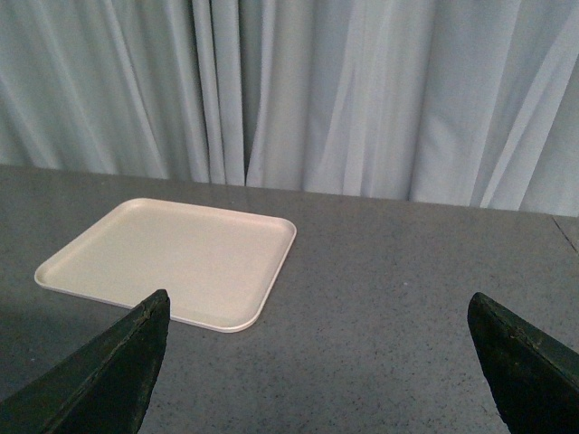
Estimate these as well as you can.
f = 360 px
Which of point (365,186) or point (114,396) is the shorter distance from the camera?

point (114,396)

Which of point (333,395) or point (427,271) is the shorter distance from the camera?

point (333,395)

Which of point (386,364) or point (561,290) is the shorter distance from the camera?

point (386,364)

Distance from point (427,271) to point (386,364)?

about 0.165 m

